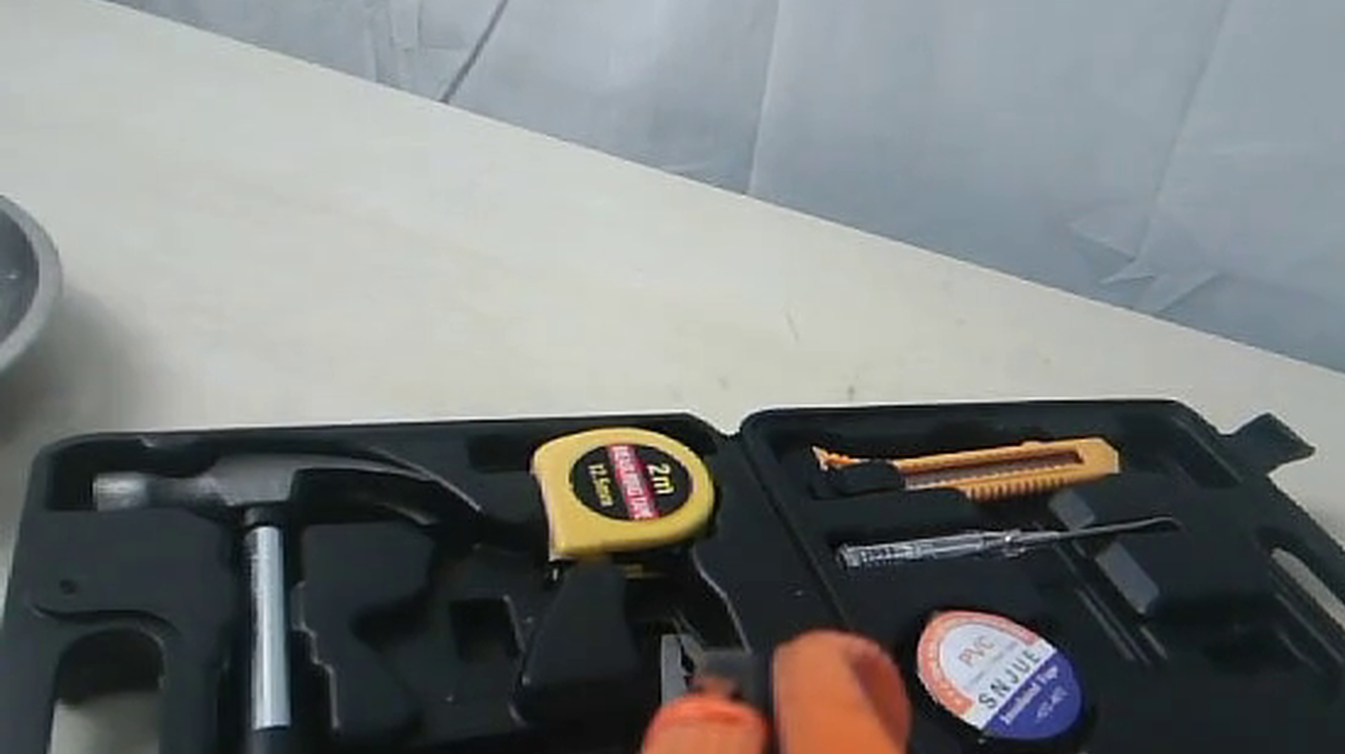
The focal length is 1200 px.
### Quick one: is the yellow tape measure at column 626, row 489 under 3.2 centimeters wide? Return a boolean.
false

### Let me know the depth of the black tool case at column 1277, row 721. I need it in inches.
14.2 inches

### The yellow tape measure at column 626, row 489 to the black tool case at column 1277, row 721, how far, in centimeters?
20.7 centimeters

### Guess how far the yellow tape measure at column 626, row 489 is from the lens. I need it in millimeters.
372 millimeters

